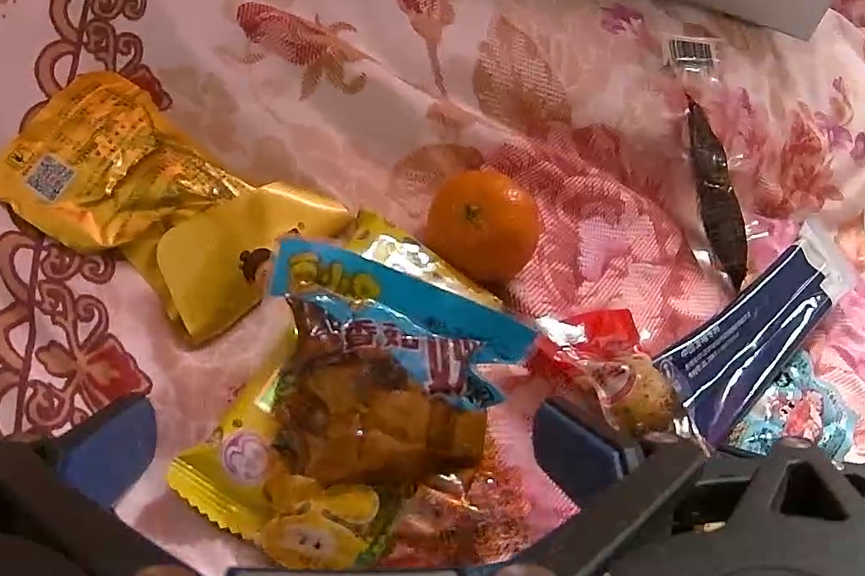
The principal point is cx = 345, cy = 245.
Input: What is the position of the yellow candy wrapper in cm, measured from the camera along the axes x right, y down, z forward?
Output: (-2.0, 5.4, 12.9)
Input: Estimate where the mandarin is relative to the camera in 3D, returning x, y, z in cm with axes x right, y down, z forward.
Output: (4.2, -1.0, 18.9)
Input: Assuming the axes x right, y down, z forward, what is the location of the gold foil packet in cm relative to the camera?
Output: (-7.4, -2.7, 17.9)
